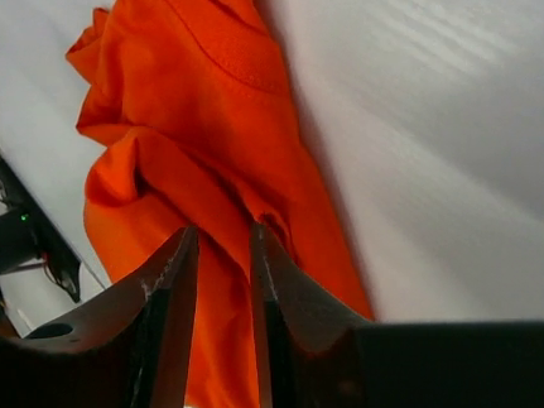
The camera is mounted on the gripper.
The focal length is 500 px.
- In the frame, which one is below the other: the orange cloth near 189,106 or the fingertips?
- the fingertips
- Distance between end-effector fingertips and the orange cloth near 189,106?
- 3.2 inches
